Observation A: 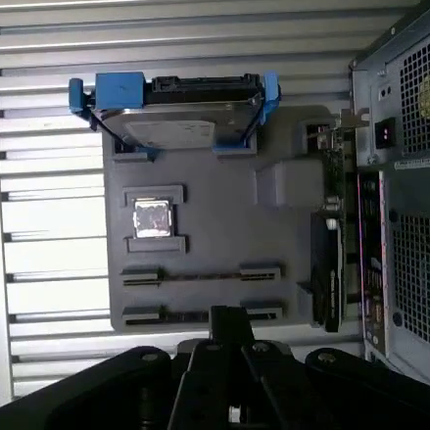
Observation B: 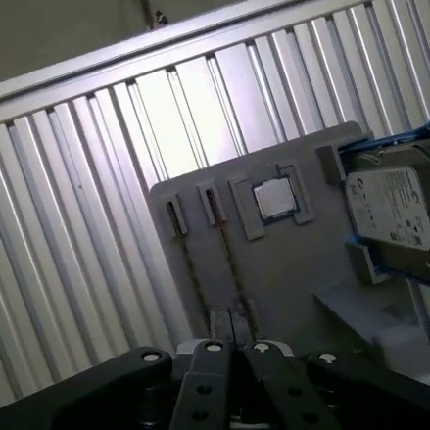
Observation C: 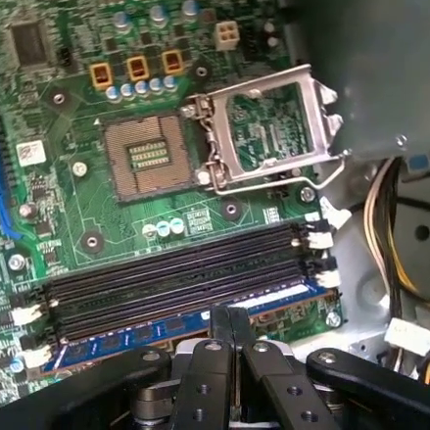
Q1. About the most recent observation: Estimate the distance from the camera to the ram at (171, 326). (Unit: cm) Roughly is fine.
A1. About 19cm.

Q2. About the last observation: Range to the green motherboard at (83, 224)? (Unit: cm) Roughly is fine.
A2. I'd say 20cm.

